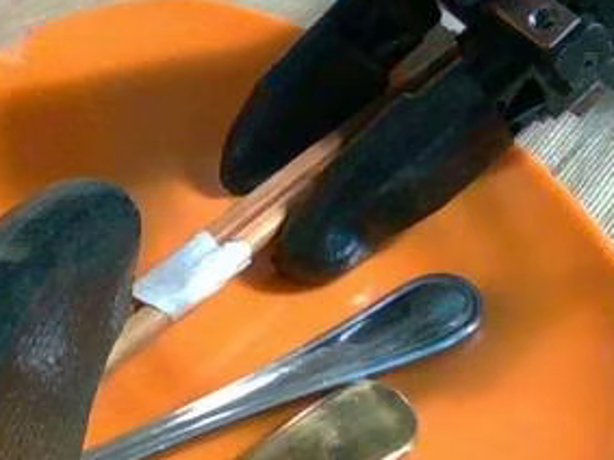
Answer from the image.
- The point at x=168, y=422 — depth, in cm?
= 18.2
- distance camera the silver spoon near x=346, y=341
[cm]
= 19.2
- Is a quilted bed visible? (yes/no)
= No.
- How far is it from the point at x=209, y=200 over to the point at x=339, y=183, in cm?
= 4.4
